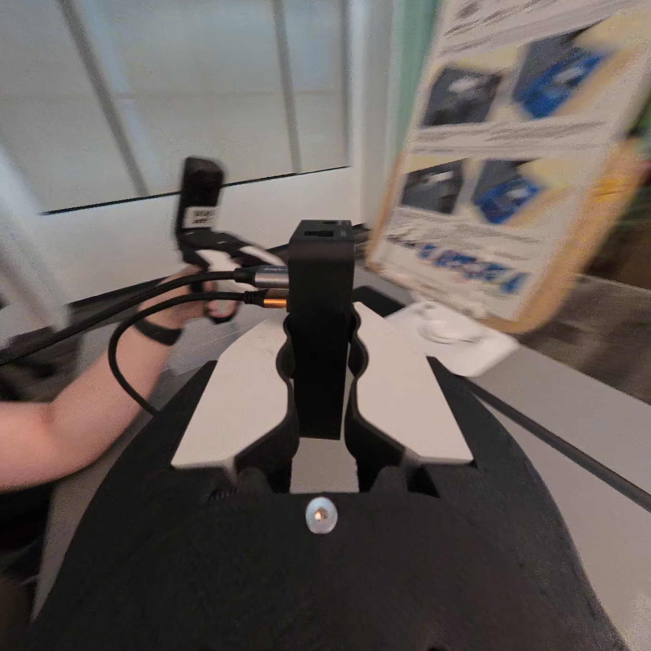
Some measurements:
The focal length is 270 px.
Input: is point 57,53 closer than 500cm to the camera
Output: Yes
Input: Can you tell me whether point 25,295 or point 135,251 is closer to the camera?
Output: Point 25,295
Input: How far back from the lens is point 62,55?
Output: Roughly 186cm
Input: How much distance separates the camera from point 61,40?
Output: Roughly 183cm
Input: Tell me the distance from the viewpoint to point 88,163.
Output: Roughly 213cm
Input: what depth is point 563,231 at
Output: Roughly 32cm
